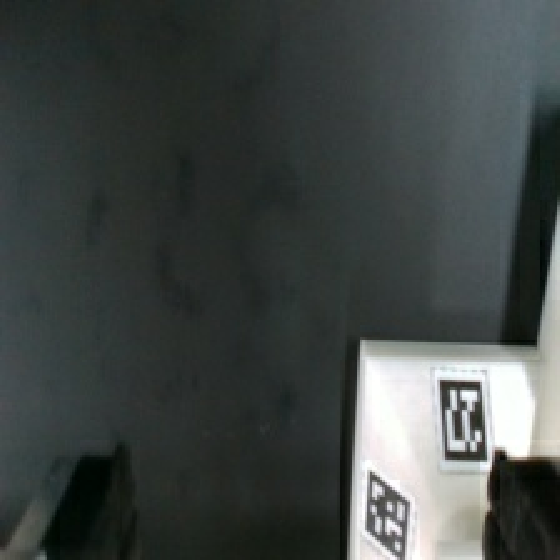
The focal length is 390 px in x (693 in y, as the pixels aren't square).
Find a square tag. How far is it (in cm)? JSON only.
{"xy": [461, 398], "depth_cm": 17.8}
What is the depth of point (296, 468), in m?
0.202
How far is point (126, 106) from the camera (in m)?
0.162
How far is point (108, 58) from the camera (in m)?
0.158
